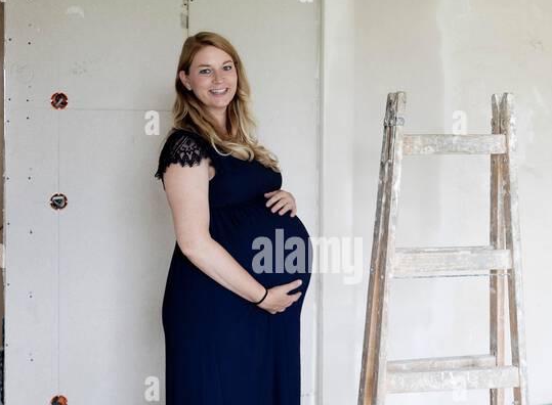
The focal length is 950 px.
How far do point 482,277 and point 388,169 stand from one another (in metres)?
1.60

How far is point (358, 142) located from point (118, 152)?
3.11ft

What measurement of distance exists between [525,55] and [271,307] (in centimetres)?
217

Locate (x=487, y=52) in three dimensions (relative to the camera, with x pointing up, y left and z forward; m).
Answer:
(0.62, -0.88, 3.99)

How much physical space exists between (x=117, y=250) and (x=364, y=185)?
1.00m

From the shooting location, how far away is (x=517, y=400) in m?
2.39

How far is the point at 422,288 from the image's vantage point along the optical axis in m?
3.88

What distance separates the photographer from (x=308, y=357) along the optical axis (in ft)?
12.2

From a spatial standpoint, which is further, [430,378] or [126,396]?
[126,396]

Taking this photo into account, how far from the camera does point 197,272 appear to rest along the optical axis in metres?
2.37

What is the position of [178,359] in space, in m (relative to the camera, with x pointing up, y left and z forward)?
(-0.39, 0.24, 2.35)

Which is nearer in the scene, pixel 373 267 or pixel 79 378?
pixel 373 267

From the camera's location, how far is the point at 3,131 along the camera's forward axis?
3.39 m

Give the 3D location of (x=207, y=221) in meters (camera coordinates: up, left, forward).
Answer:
(-0.05, 0.17, 2.34)

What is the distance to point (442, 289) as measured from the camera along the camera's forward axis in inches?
154

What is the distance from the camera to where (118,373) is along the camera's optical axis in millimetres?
3458

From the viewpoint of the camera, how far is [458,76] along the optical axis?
12.9 feet

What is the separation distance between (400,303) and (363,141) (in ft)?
2.21

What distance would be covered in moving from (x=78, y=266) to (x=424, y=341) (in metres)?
1.45

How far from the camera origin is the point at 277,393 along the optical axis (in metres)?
2.48
